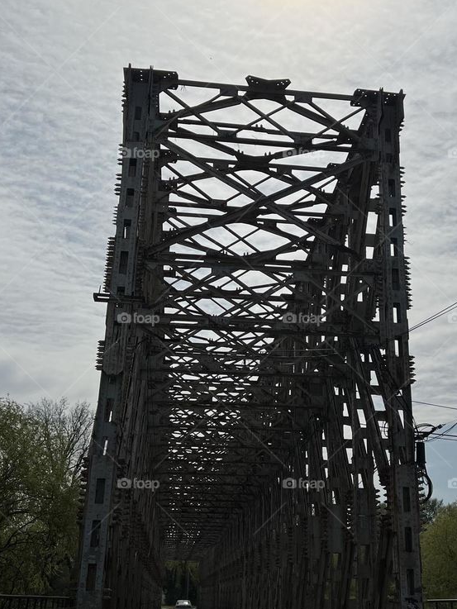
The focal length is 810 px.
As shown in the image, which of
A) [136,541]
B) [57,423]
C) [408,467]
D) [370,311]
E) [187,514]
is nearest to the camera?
[408,467]

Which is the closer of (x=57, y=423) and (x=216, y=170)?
(x=216, y=170)

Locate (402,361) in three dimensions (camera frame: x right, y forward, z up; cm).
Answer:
(329, 1511, -107)

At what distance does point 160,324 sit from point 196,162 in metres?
3.99

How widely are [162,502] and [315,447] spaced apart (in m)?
27.1

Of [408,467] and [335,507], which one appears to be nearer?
[408,467]

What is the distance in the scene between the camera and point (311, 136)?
698 inches

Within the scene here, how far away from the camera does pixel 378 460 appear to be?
14988 mm

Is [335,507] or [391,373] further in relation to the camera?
[335,507]

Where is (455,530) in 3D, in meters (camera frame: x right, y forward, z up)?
(13.25, 46.88, -13.13)

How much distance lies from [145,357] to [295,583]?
9.39 metres

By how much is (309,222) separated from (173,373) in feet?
24.3

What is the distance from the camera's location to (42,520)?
31743 mm

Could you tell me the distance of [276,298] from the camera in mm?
21258

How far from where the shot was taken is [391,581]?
18.8 m

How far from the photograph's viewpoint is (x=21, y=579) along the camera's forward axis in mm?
32693

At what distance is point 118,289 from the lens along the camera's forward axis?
50.5 feet

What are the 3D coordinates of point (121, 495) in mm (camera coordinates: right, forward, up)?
(-2005, 15733, -3616)

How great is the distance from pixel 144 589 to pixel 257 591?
5.15 m

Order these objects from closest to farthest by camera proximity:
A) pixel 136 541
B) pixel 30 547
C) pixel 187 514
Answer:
pixel 136 541 → pixel 30 547 → pixel 187 514

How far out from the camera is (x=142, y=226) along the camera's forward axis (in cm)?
1815

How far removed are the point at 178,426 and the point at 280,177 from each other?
13.5 metres

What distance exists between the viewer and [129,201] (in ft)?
51.9
